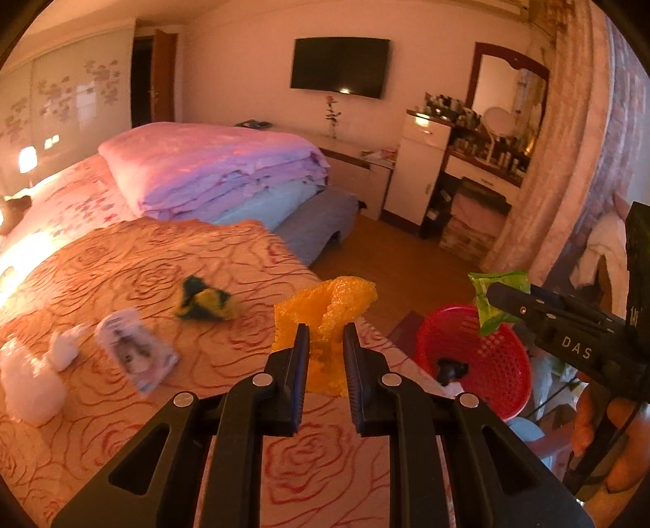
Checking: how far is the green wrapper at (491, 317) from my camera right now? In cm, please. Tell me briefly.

It's about 16.3 centimetres away.

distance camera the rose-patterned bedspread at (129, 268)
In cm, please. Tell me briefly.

Close to 27.1 centimetres.

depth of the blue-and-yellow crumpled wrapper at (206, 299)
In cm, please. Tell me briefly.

22.1 centimetres, roughly.

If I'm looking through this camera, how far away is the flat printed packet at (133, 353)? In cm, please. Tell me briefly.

Around 15.7 centimetres.

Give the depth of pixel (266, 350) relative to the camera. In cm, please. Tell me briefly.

22.3 centimetres, roughly.

